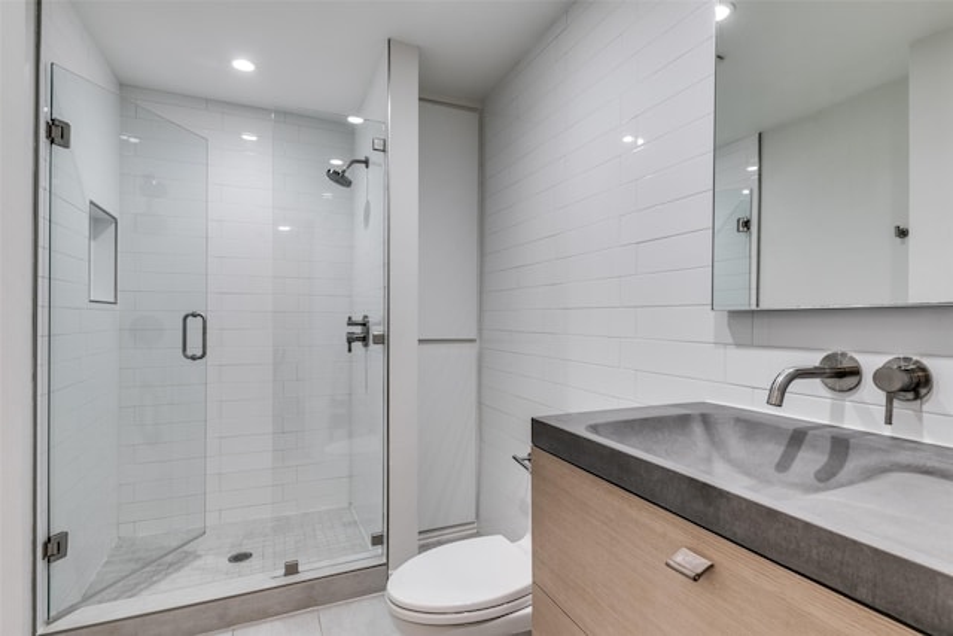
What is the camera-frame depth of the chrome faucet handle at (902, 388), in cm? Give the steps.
Opposite edges: (883, 414), (932, 376)
Real size across the view ≈ 11.2 cm
Size in the image = √((932 − 883)² + (414 − 376)²) = 62 px
Focal length ≈ 470 px
Distance from the camera = focal length × real size ÷ size in the image = 470 × 11.2 ÷ 62 = 84.9 cm
